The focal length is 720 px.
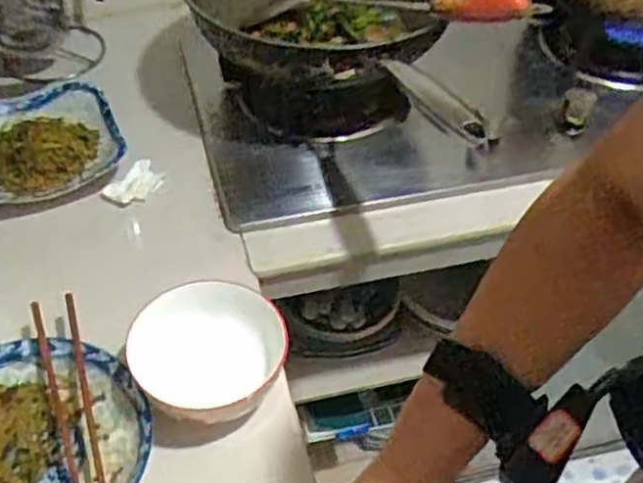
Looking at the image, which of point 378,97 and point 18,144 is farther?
point 378,97

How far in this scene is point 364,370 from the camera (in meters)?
1.006

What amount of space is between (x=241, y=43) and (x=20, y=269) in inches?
13.76

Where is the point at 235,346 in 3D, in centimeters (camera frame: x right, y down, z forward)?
(-7.8, 9.4, 63.0)

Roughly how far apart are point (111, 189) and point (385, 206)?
0.951 feet

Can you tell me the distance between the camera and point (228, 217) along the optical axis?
745 millimetres

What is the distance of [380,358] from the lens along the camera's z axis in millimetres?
1009

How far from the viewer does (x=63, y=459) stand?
1.798 feet

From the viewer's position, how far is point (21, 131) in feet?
2.493

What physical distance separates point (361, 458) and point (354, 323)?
0.409 m

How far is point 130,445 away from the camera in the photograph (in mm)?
558

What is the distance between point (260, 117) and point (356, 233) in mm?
185

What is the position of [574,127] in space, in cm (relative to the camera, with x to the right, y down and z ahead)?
(27.5, -12.2, 84.2)

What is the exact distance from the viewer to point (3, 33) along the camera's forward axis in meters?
0.791

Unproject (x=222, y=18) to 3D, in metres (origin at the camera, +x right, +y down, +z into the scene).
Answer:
(-0.126, -0.272, 0.910)

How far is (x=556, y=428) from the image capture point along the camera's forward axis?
42.0cm

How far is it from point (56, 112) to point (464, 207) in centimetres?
47.5

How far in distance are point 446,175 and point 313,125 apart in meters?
0.158

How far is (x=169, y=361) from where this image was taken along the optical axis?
617 millimetres
